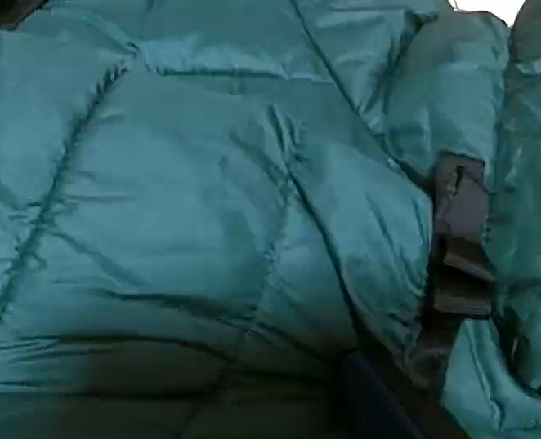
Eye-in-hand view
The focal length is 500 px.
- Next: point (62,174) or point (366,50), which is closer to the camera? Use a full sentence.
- Comparing point (62,174) with point (366,50), the nearer to the camera is point (62,174).
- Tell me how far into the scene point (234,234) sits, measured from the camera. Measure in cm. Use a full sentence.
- The estimated depth of point (234,234) from the camera is 10.5cm.
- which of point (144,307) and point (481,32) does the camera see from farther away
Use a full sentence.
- Comparing how far point (144,307) and point (481,32) are from the camera, the farther is point (481,32).
